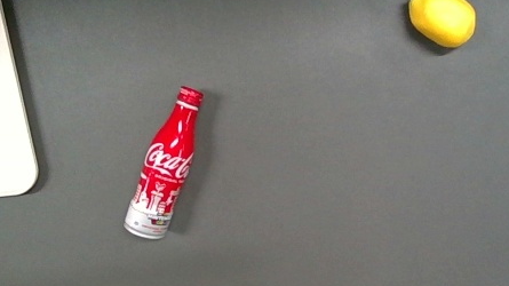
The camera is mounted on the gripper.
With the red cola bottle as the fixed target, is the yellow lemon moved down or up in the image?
down
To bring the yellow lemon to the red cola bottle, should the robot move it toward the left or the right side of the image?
left
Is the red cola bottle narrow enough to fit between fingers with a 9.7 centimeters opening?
yes
